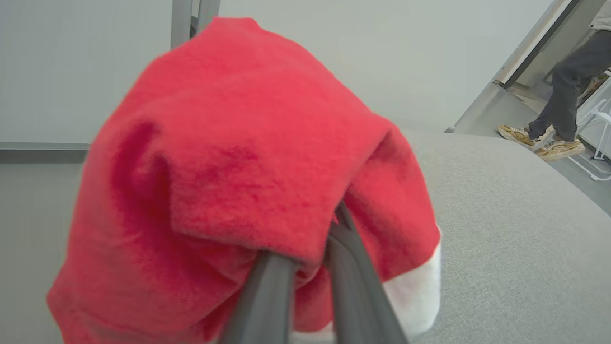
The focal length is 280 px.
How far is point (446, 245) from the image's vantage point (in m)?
0.320

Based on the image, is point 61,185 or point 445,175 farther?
point 61,185

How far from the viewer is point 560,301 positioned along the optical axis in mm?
328

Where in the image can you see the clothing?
(235, 161)

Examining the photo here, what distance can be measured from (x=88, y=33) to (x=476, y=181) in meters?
0.706

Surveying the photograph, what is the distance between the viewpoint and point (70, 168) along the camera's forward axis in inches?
22.71

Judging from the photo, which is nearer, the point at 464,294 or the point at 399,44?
the point at 464,294

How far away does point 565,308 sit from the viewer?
322 mm

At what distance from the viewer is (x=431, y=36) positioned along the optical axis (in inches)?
27.23

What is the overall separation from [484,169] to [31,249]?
0.818 meters

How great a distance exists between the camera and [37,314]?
1.301ft

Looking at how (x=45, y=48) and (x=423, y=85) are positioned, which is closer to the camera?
(x=45, y=48)

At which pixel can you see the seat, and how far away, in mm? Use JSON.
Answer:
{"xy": [532, 245], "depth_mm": 388}

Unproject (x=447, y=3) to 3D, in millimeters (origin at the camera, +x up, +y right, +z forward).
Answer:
(402, 339, 635)

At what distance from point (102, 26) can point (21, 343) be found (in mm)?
502

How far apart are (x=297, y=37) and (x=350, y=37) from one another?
0.128m

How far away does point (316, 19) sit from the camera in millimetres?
563

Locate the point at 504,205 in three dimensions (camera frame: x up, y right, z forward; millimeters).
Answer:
(-54, 319, 439)

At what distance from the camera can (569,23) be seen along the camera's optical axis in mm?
2842
